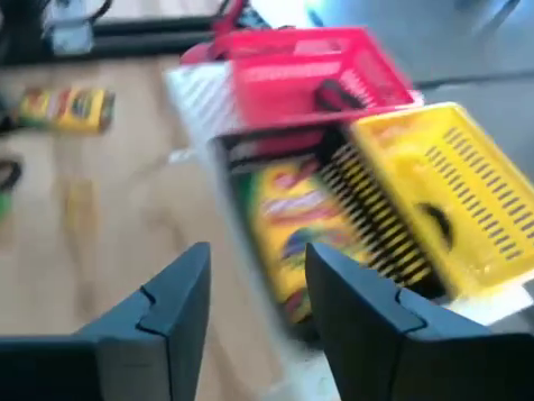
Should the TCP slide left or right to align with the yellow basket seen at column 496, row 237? right
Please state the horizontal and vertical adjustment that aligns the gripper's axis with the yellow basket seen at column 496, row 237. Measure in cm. right by 20.2; down by 7.4
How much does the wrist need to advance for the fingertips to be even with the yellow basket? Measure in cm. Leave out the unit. 16.7
